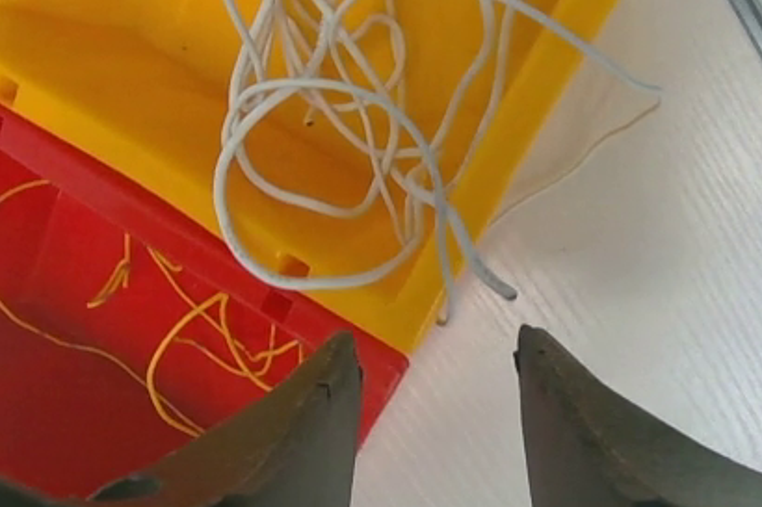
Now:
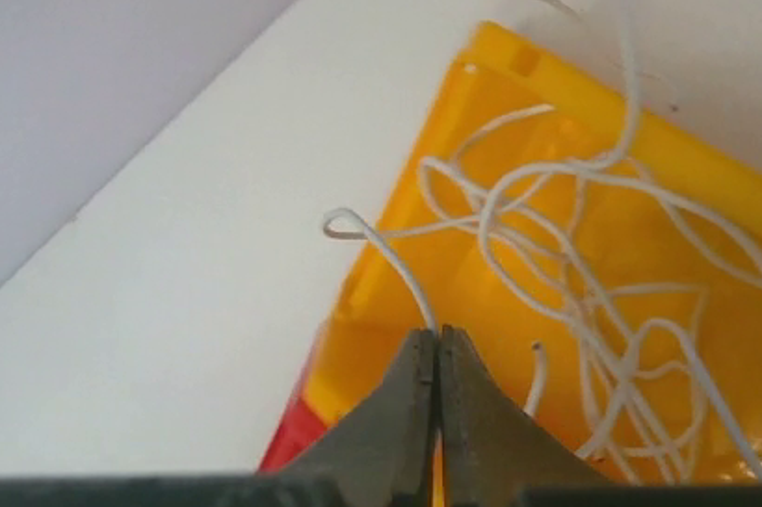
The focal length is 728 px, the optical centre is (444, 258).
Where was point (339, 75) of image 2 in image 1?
out of view
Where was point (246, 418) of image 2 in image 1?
out of view
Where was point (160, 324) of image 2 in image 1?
out of view
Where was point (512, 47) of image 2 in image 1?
out of view
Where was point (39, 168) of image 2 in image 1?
out of view
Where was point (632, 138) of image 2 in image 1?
out of view
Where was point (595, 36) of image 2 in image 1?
out of view
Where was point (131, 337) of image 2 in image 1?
out of view
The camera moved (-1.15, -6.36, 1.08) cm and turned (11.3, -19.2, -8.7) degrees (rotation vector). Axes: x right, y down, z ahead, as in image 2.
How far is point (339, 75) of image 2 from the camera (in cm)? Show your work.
Match in image 1: out of view, so can't triangulate
Depth ≈ 31.4 cm
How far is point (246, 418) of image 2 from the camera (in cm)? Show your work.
Match in image 1: out of view, so can't triangulate
Depth ≈ 34.7 cm
